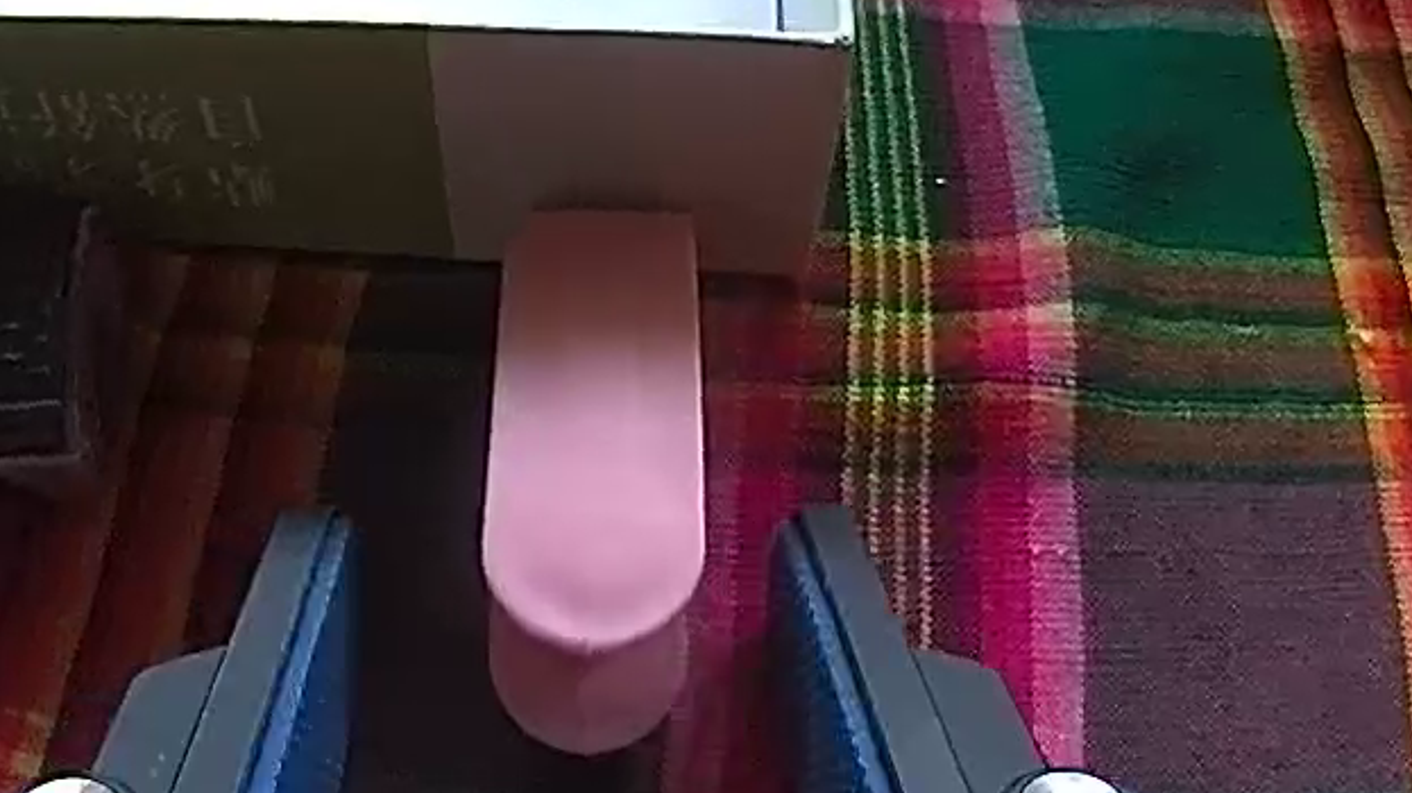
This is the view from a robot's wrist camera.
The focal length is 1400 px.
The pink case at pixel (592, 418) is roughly 1.7 cm across.
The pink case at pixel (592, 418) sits 11.6 cm from the camera.
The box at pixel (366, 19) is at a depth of 12.0 cm.
